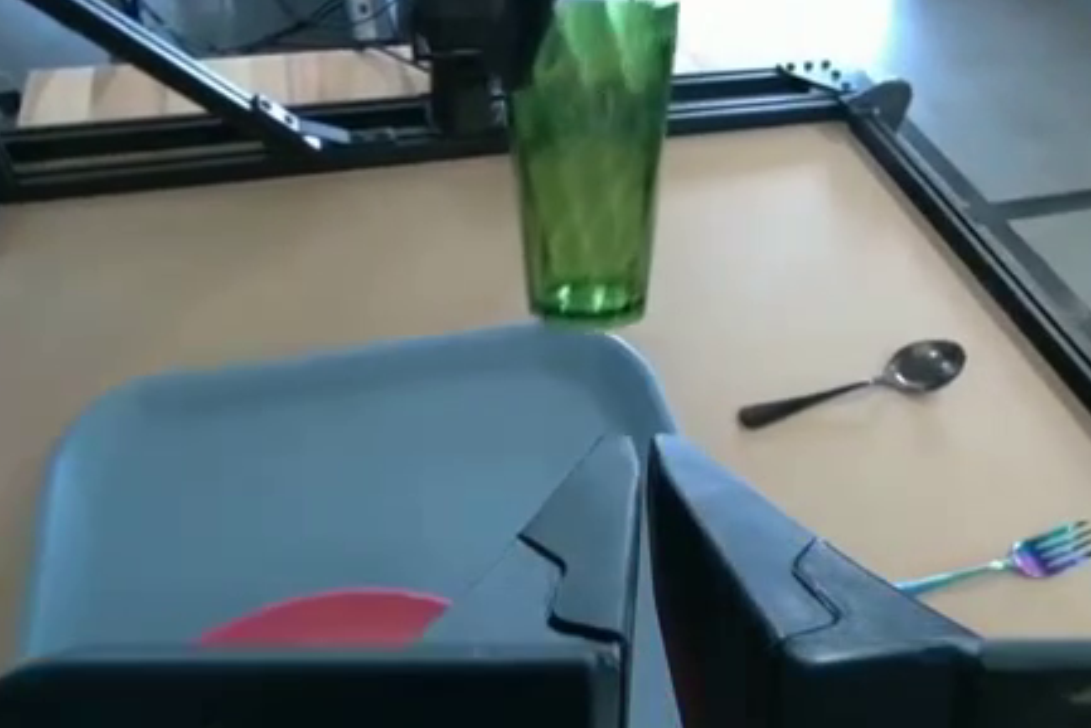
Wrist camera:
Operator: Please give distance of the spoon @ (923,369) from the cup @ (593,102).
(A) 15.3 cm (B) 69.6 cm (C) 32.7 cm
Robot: C
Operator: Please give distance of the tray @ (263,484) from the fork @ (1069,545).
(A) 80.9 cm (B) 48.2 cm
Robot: B
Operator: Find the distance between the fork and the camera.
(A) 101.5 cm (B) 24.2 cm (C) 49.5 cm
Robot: C
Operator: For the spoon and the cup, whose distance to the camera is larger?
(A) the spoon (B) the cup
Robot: A
